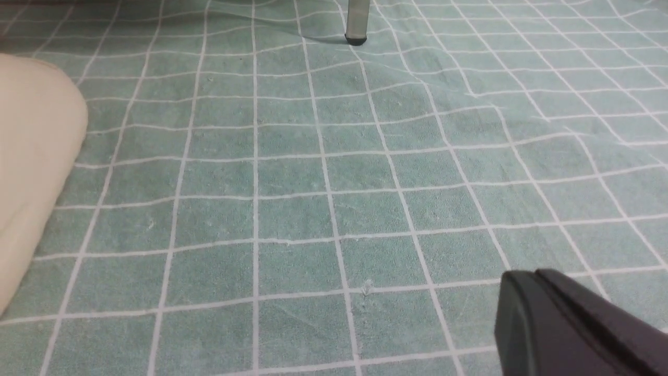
Estimate the camera's range to the rack leg located at (357, 21). Report lengths in cm. Round it. Return JSON. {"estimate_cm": 46}
In this picture, how far from the camera is the surface at (198, 89), in cm? Round it. Return JSON. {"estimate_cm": 39}
For this image, determine the depth of the surface at (476, 200). Report lengths in cm. Round it. Return JSON. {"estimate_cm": 31}
How much is the distance from the rack leg located at (357, 21) to the surface at (208, 261), in cm? Round it. Return JSON. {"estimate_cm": 29}
Let me know the depth of the surface at (141, 244). Report lengths in cm. Round it. Return JSON. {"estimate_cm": 28}
